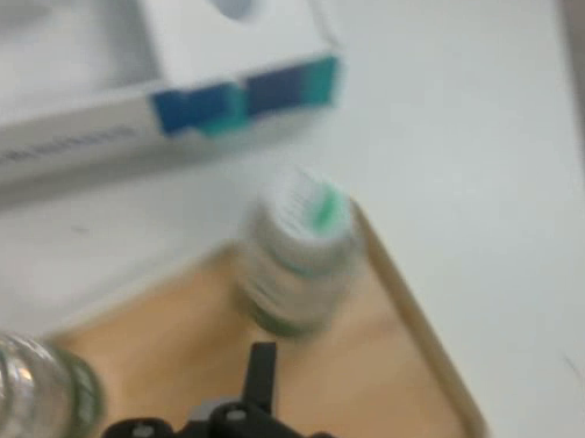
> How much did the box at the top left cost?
Can't tell from the photo.
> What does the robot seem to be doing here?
It looks like the gripper is moving over a tray to handle the small containers on it.
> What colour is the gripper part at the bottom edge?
Black.
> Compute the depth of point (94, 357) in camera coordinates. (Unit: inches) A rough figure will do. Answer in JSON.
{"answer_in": 17}
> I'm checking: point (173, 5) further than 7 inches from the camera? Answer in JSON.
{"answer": true}
